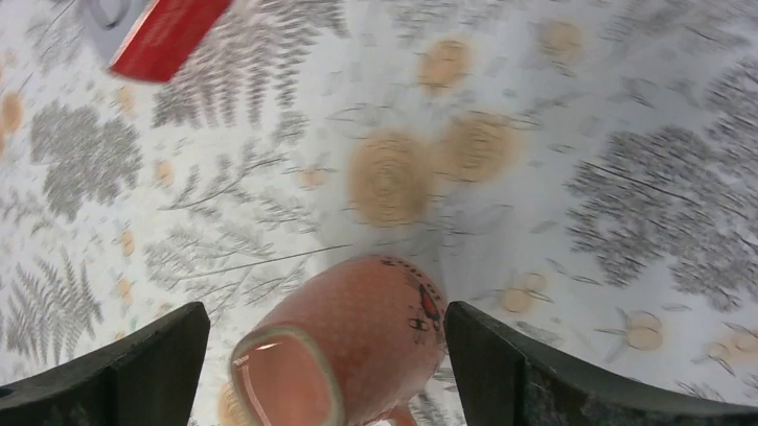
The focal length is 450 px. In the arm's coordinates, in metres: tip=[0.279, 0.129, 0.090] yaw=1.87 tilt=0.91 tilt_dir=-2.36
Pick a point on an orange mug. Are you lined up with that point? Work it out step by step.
Orange mug: at (341, 354)
Going straight down, the gripper lands at: (338, 306)
Gap right in the image ≈ 0.008 m
Gap up in the image ≈ -0.013 m
Image right, in the arm's axes = (cos(yaw), sin(yaw)) = (cos(1.87), sin(1.87)) = (-0.295, 0.956)
Image up, in the arm's axes = (-sin(yaw), cos(yaw)) = (-0.956, -0.295)
Move = gap right × image right + gap up × image up = 0.008 × (-0.295, 0.956) + (-0.013) × (-0.956, -0.295) = (0.010, 0.011) m
New position = tip + move = (0.279, 0.129) + (0.010, 0.011) = (0.289, 0.140) m
Distance to move = √(0.010² + 0.011²) = 0.015 m
Lined up (within 0.02 m)? 0.015 < 0.02, so yes
